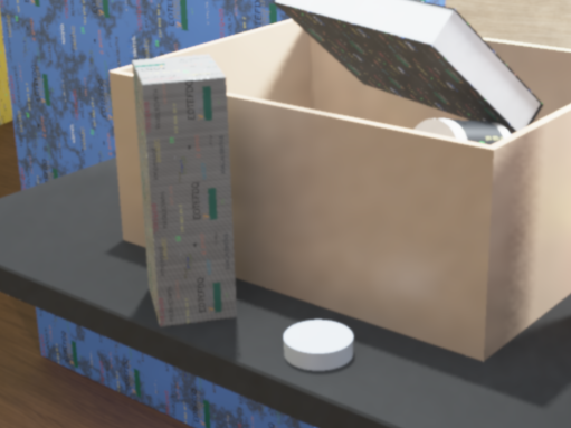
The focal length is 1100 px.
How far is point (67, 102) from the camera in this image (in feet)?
7.756

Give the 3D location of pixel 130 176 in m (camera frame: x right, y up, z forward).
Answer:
(-0.148, 0.036, 1.045)

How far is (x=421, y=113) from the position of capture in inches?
46.05

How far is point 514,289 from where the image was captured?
861mm

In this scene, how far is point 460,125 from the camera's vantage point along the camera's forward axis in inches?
35.93

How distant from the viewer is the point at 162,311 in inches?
35.52

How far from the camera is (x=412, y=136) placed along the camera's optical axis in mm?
823

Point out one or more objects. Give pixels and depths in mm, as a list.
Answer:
- box (186,188): 869 mm
- cap (319,345): 841 mm
- book (410,49): 927 mm

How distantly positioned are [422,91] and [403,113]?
15.4 centimetres

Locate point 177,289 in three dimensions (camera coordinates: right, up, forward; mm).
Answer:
(-89, -62, 898)

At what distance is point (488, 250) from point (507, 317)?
78mm

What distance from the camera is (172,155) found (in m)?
0.856

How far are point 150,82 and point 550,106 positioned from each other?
430 millimetres

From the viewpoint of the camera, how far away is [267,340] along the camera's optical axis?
2.898 ft
